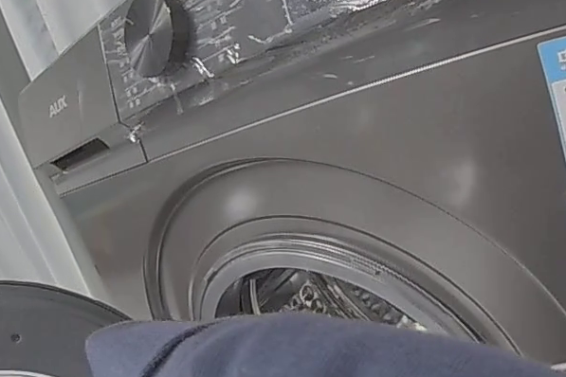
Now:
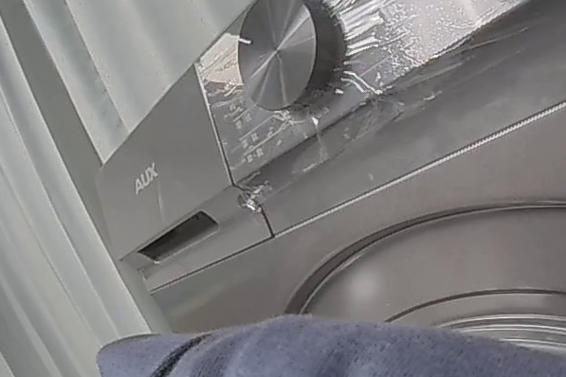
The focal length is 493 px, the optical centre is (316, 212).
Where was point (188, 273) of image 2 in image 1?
[88, 182]
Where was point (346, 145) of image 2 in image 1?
[194, 105]
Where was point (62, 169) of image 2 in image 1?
out of view
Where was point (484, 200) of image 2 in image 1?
[277, 154]
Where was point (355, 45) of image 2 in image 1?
[202, 39]
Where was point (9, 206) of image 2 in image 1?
out of view
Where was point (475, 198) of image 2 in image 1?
[271, 152]
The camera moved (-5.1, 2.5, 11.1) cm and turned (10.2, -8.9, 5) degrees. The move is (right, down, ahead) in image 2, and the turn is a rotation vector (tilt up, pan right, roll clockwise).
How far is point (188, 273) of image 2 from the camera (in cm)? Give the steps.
Match in image 1: (88, 182)
Lens distortion: too large to triangulate
Estimated depth ~ 39.0 cm
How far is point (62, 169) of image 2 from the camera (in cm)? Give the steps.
Match in image 1: out of view, so can't triangulate
Estimated depth ~ 132.0 cm
